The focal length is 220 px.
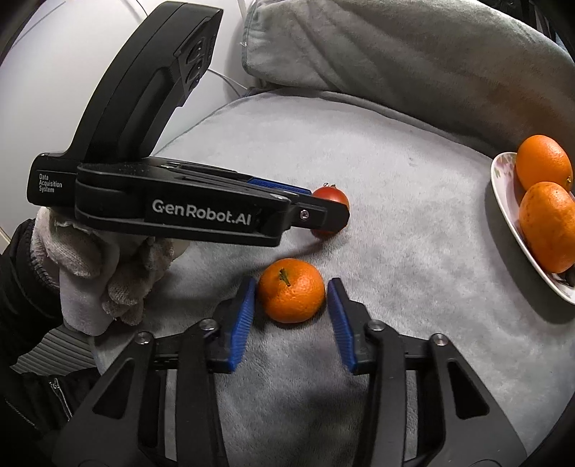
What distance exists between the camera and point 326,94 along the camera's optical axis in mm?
316

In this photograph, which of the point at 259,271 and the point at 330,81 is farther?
the point at 330,81

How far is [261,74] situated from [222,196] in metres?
0.38

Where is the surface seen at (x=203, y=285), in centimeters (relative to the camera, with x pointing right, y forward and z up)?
(-6.1, 14.6, -4.1)

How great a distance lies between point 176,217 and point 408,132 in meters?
0.27

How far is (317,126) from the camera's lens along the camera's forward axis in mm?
262

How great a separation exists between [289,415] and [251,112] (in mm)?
391

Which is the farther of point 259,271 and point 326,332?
point 259,271

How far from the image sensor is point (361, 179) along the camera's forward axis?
0.19 m

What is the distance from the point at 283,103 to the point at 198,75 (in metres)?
0.26

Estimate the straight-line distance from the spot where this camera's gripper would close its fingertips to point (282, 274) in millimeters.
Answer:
23

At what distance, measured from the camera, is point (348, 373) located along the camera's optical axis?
95 mm

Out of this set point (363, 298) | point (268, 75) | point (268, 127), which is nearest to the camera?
point (363, 298)

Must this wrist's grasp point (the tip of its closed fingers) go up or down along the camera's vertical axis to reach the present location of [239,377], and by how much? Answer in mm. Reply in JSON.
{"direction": "down", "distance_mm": 49}

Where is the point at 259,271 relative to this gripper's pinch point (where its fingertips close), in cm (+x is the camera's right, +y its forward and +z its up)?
(-2.1, 1.8, 0.7)

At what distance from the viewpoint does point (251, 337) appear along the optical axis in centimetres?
11.8

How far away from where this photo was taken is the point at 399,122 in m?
0.24

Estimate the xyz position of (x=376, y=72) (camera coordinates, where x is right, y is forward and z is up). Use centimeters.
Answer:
(11.7, 22.5, 20.6)

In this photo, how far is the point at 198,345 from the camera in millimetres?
65

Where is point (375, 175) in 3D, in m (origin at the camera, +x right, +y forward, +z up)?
(0.079, 0.189, 0.048)

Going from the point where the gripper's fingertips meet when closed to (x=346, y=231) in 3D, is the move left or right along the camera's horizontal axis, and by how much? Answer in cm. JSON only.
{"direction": "right", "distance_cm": 4.0}

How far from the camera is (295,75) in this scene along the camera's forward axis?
0.32 metres

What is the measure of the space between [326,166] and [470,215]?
14.4 centimetres

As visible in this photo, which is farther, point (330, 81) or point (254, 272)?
point (330, 81)

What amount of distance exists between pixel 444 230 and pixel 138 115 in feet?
0.65

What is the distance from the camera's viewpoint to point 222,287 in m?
0.14

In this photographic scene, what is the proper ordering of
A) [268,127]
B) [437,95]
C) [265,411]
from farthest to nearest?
[268,127] → [437,95] → [265,411]
